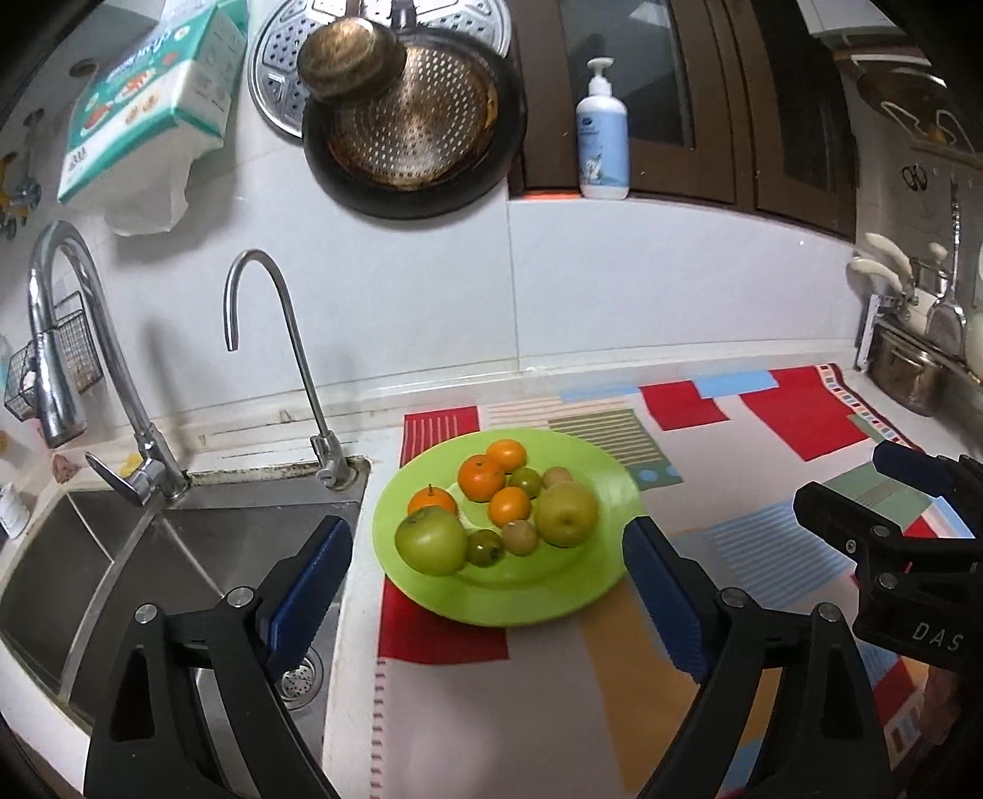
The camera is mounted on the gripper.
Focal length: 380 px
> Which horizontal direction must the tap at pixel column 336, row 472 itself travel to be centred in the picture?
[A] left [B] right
B
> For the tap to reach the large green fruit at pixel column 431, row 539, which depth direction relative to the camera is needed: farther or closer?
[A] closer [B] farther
A
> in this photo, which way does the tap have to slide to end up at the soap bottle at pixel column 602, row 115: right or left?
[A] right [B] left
A
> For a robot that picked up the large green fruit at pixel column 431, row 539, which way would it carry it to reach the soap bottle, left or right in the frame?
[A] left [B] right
B
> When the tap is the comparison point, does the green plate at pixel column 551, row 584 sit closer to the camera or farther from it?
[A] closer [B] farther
A
